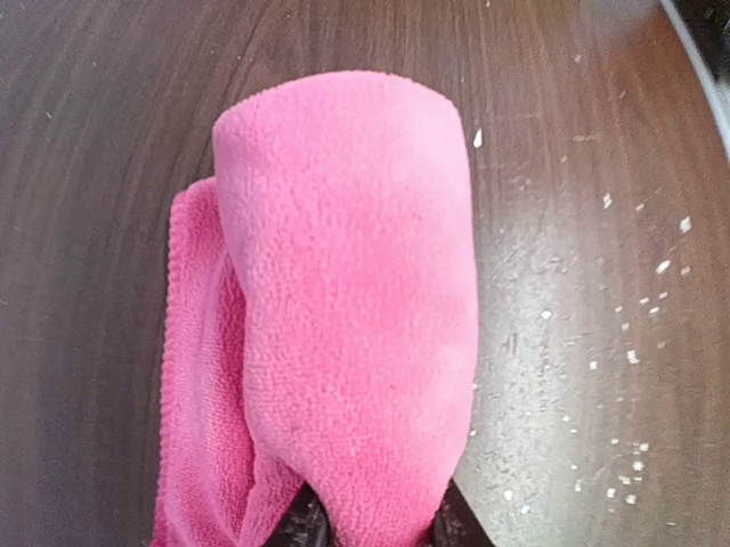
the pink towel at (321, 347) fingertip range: 2.0 inches
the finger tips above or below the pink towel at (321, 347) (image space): below
